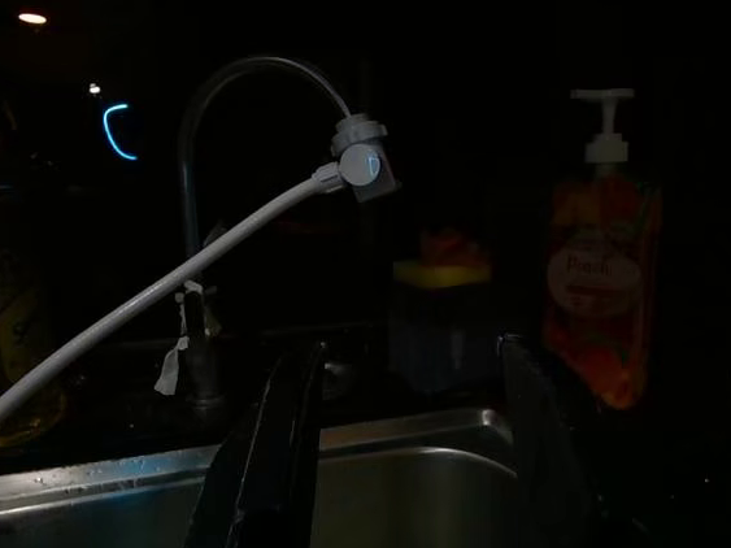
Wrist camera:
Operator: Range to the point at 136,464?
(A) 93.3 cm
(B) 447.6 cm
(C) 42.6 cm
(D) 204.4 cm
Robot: C
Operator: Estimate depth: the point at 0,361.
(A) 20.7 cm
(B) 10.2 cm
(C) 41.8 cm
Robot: C
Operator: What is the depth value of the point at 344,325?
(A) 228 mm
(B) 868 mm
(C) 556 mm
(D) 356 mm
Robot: C
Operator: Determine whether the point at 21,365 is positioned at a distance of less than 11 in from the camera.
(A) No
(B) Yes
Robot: A
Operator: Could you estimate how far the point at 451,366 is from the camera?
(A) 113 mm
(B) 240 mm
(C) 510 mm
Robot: C
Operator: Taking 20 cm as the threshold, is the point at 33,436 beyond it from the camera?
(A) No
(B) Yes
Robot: B
